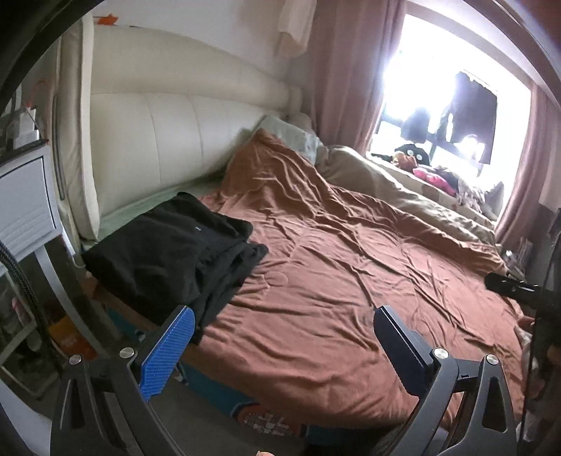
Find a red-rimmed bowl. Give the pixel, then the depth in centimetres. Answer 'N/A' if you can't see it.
N/A
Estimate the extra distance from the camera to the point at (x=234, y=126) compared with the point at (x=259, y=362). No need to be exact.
Approx. 62 cm
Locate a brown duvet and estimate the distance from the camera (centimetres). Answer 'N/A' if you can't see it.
(x=333, y=274), 56 cm
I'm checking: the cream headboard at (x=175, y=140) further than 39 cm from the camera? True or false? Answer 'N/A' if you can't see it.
True
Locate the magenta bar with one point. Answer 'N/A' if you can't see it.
N/A
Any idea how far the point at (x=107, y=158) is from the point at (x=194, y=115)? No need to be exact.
Approx. 40 cm
